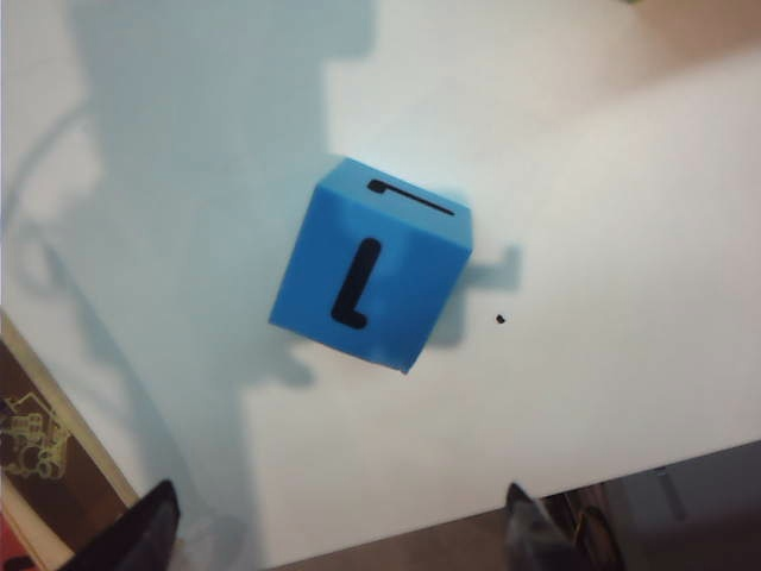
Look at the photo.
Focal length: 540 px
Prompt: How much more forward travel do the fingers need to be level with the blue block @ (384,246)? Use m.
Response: 0.076 m

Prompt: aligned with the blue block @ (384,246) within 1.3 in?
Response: Yes

